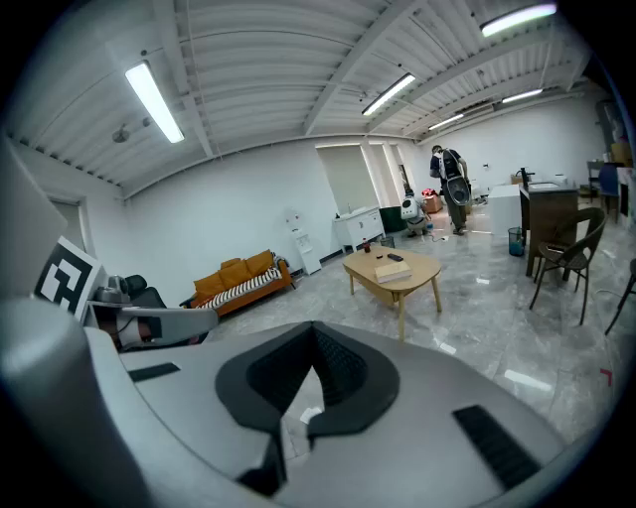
From where this photo was taken, how far away is the spot at pixel column 328, row 164?
a) 10.9 feet
b) 5.7 feet
Answer: a
Let me know the depth of the spot at pixel column 405, row 256.
a) 1.8 feet
b) 3.8 feet
Answer: b
Between the spot at pixel column 224, row 173 and the spot at pixel column 415, row 182, which is nearer the lens?
a) the spot at pixel column 415, row 182
b) the spot at pixel column 224, row 173
Answer: b
Estimate the true distance between the spot at pixel column 354, row 259 and the spot at pixel column 232, row 313.
a) 7.2 feet
b) 3.3 feet
Answer: a
